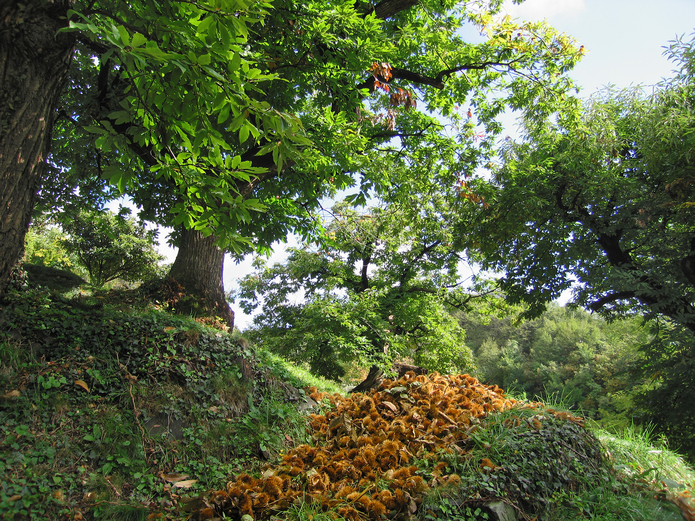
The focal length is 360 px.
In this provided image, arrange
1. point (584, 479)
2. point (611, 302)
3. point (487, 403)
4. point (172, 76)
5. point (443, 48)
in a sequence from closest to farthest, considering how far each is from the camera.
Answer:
point (172, 76)
point (584, 479)
point (487, 403)
point (443, 48)
point (611, 302)

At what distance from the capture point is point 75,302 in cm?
463

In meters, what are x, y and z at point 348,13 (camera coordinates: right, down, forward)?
(0.01, -3.40, 5.01)

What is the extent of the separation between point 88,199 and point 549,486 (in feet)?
29.9

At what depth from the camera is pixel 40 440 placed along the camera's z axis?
9.75ft

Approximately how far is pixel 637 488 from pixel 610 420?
13420 mm

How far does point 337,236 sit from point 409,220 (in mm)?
2280

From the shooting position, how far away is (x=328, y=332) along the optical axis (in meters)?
10.3

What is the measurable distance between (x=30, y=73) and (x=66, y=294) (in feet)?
13.1

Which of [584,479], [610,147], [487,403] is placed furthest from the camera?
[610,147]

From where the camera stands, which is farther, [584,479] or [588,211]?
[588,211]

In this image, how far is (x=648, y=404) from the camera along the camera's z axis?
10156 millimetres

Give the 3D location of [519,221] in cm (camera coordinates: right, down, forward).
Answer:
(438, -98, 924)

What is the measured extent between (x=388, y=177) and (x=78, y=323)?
17.4 ft

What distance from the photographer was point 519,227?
9133 millimetres

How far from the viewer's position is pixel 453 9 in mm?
8406

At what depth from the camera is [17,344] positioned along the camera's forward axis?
12.1ft

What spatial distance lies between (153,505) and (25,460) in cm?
101

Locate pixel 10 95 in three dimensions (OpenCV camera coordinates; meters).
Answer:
(-2.57, -1.25, 2.77)

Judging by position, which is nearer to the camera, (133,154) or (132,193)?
(133,154)

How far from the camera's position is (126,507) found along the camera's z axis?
9.43 feet

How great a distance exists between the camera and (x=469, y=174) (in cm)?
868

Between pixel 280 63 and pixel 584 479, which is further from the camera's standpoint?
pixel 280 63
